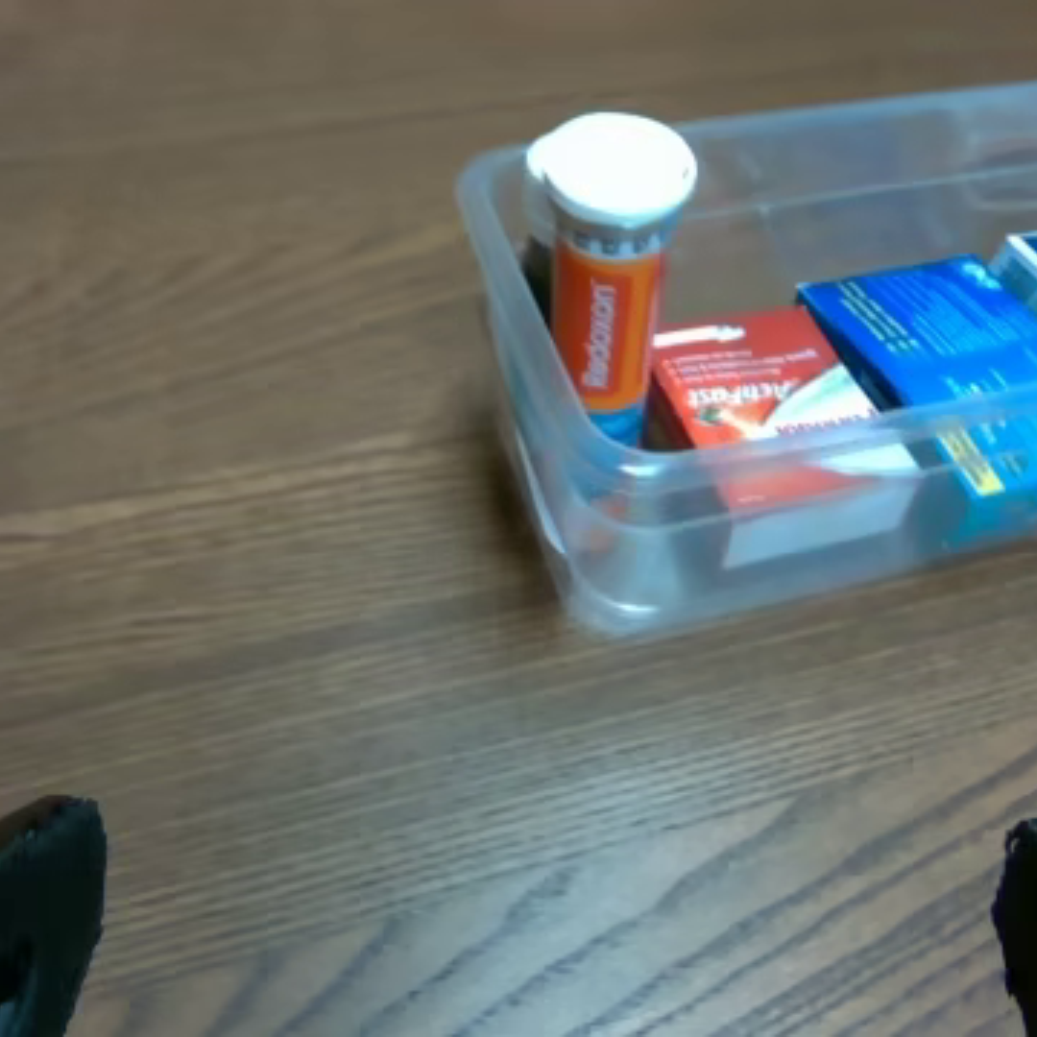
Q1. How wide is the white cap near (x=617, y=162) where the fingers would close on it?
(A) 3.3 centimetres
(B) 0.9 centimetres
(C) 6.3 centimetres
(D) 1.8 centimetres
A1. (A) 3.3 centimetres

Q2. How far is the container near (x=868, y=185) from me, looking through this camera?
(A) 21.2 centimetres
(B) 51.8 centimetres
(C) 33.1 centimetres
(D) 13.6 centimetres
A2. (C) 33.1 centimetres

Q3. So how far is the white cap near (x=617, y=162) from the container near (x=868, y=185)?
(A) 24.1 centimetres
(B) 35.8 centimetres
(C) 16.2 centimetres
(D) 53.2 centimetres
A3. (C) 16.2 centimetres

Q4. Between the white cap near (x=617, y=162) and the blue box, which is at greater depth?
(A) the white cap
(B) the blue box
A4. (B) the blue box

